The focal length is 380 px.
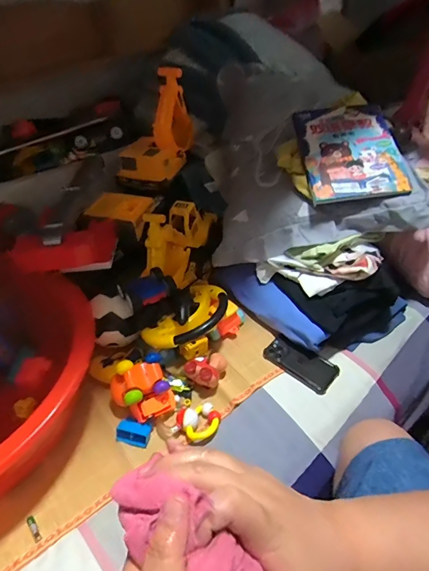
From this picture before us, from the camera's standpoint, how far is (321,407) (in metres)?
0.728

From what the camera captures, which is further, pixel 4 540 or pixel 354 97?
pixel 354 97

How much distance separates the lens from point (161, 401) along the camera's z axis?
71.3 cm

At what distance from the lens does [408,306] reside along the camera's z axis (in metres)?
0.843

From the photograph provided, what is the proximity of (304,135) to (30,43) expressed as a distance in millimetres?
1011

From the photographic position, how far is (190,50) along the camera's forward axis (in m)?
1.255

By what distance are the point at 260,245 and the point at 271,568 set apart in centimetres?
66.2

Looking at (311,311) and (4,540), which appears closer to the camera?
(4,540)

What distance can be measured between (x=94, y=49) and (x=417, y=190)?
3.847 ft

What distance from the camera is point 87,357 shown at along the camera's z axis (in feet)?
2.238

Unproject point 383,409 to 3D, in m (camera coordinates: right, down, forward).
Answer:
(0.331, 0.242, 0.747)

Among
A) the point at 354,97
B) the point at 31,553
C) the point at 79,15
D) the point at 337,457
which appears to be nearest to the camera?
the point at 31,553

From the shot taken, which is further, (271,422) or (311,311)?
(311,311)

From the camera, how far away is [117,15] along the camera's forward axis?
4.166 ft

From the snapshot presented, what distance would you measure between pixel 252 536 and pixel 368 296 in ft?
1.961

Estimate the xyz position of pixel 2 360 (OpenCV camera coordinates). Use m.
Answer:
(-0.428, 0.151, 0.774)

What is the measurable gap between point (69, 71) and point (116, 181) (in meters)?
0.505

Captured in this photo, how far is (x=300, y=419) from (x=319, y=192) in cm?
44.1

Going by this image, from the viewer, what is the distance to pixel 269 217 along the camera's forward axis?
2.734ft

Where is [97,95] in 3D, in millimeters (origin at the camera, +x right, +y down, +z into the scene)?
(-421, -683, 1372)

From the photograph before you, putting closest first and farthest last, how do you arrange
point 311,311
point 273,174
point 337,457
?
1. point 337,457
2. point 311,311
3. point 273,174

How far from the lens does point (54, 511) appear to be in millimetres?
617

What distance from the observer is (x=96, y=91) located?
1366 millimetres
